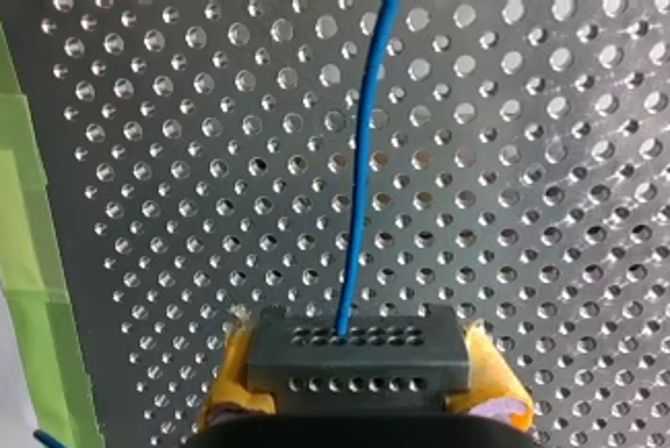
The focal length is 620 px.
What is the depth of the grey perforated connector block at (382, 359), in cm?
11.7
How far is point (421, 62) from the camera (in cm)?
27.5
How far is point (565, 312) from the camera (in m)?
0.316
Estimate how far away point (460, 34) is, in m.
0.267
